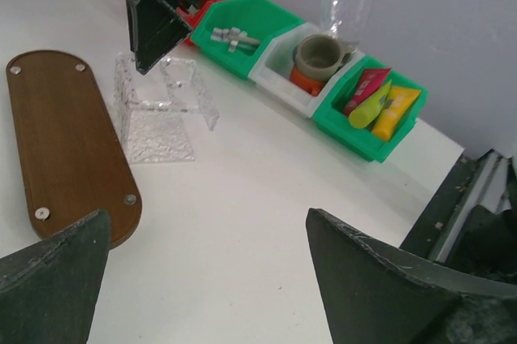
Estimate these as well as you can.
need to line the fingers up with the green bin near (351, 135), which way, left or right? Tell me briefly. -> Looks like right.
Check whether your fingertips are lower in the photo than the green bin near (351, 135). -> Yes.
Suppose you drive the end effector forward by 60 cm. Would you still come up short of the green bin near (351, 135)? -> No.
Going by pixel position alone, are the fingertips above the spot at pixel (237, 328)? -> Yes.
